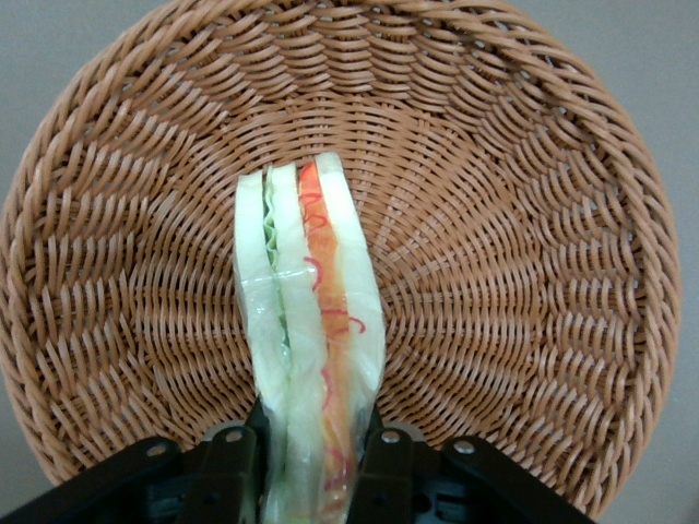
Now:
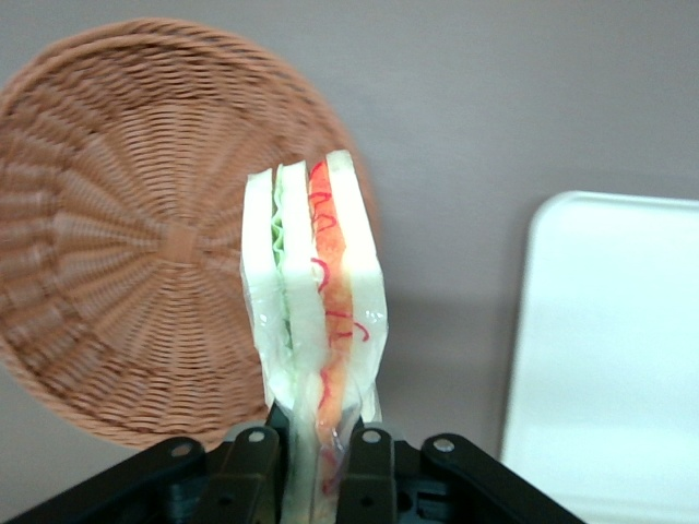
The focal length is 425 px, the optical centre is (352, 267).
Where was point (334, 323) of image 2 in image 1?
moved
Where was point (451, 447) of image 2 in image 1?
on the gripper
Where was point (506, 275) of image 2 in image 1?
out of view
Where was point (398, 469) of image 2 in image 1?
on the gripper
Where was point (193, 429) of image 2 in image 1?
out of view
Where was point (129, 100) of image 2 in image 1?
[347, 84]
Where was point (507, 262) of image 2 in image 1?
out of view
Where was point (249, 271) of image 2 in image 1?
moved
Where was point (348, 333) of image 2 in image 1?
moved
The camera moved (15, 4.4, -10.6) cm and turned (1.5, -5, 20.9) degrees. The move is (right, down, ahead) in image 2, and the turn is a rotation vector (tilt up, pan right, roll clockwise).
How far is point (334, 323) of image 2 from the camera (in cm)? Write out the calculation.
Same point in image 1: it moved, so can't triangulate
Depth ≈ 12.8 cm
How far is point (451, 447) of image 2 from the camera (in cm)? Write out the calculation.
Same point in image 1: it moves with the camera, so can't triangulate
Depth ≈ 10.9 cm
